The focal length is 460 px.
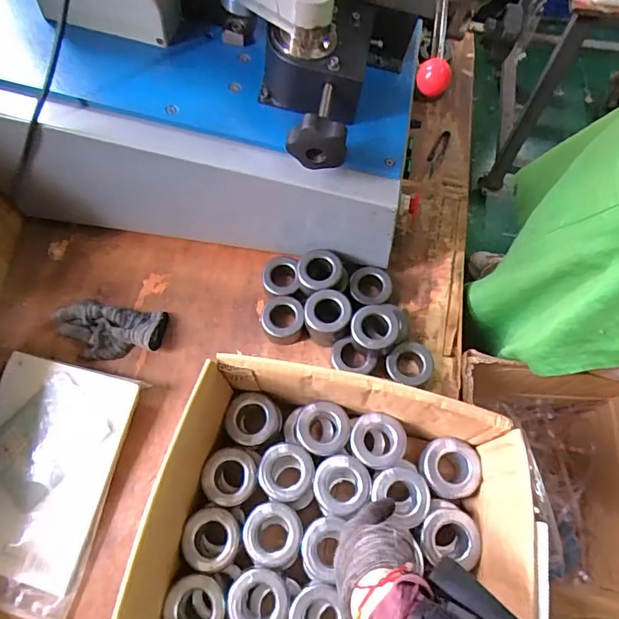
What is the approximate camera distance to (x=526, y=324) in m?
0.623

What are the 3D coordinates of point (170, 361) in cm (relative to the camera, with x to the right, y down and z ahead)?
(-19.6, 7.3, 65.2)

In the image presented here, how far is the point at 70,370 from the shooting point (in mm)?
591

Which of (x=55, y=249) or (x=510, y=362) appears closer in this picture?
(x=510, y=362)

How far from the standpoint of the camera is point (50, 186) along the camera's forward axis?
0.623 metres

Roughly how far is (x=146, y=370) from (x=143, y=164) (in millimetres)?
275

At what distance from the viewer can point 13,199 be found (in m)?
0.671

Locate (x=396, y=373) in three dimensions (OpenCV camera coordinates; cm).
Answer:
(11.4, 8.4, 60.6)

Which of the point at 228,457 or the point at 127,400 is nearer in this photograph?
the point at 228,457

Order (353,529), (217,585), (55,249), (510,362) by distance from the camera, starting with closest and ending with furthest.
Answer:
(353,529) < (217,585) < (510,362) < (55,249)

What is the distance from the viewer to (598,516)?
2.544 feet

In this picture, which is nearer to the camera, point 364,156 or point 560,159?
point 364,156

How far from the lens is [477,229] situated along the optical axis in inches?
56.15

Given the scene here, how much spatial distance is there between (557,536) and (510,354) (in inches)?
14.56

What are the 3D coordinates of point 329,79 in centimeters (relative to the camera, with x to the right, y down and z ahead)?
(2.2, -25.1, 50.8)

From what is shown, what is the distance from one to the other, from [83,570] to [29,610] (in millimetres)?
64

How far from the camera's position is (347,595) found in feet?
1.151

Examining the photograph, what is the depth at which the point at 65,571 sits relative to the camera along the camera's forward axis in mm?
539

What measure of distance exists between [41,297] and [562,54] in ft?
3.744

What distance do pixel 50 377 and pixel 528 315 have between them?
0.631m

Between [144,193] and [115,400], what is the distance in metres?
0.267

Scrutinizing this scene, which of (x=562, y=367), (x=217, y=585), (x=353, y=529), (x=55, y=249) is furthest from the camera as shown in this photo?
(x=55, y=249)

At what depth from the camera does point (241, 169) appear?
52.9 centimetres
